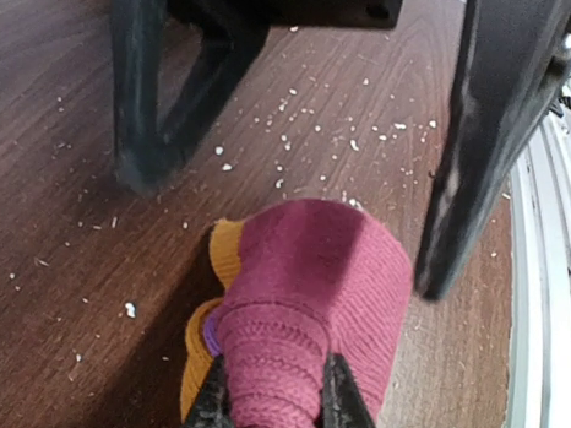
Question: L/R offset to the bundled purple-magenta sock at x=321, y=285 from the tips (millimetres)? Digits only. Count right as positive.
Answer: 10

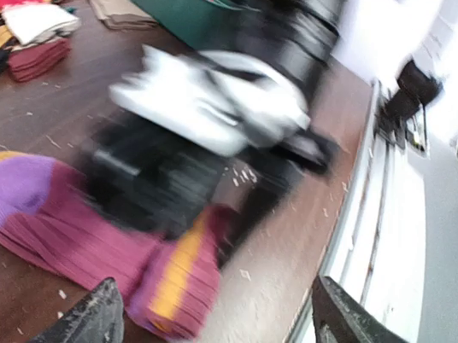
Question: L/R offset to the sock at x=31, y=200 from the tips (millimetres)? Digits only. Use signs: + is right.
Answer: -128

